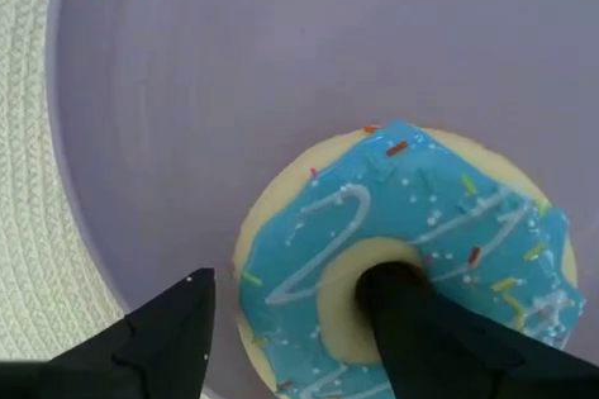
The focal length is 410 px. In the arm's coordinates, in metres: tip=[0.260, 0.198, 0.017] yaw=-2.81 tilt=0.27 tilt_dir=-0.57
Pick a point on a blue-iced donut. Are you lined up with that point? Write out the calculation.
Blue-iced donut: at (445, 256)
Where the gripper would land: (295, 288)
Error right in the image ≈ 0.032 m
Error up in the image ≈ 0.014 m
Image right, in the arm's axes = (cos(yaw), sin(yaw)) = (cos(-2.81), sin(-2.81)) = (-0.946, -0.326)
Image up, in the arm's axes = (-sin(yaw), cos(yaw)) = (0.326, -0.946)
Move = error right · image right + error up · image up = 0.032 · (-0.946, -0.326) + 0.014 · (0.326, -0.946) = (-0.026, -0.024) m
Target = tip + move = (0.260, 0.198) + (-0.026, -0.024) = (0.234, 0.174) m
Length of the move = √((-0.026)² + (-0.024)²) = 0.035 m
Lined up (within 0.02 m)? 0.035 ≥ 0.02, so no
